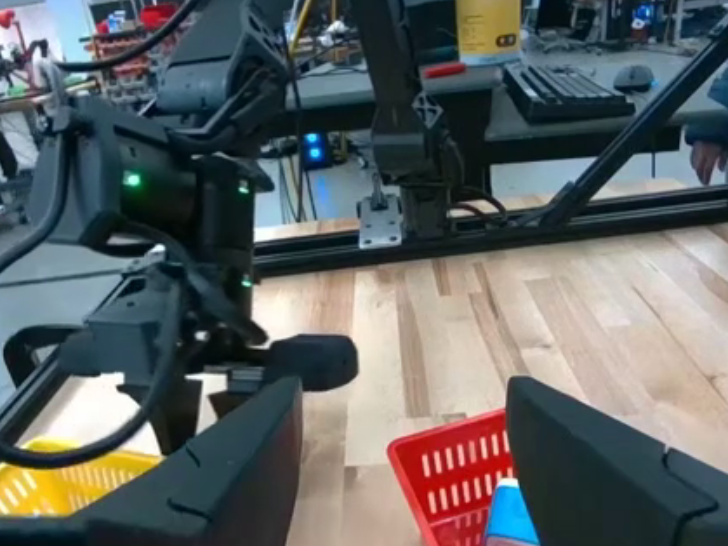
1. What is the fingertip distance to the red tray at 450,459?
0.215 m.
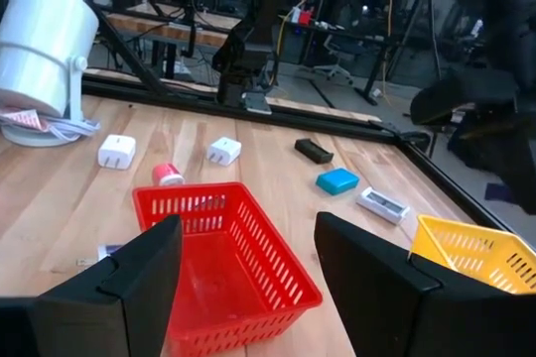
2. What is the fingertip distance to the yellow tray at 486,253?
0.376 m.
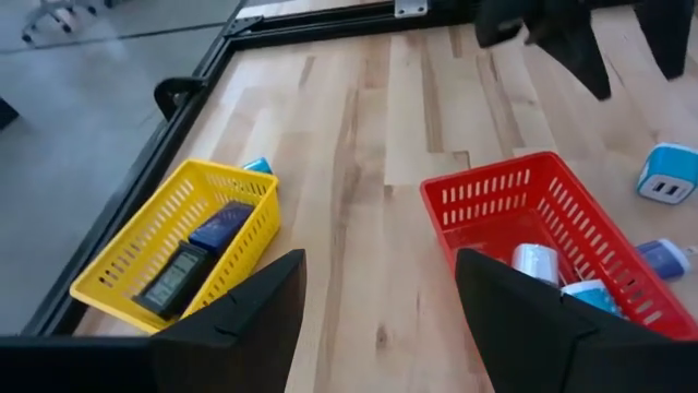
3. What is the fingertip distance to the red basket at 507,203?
0.225 m.
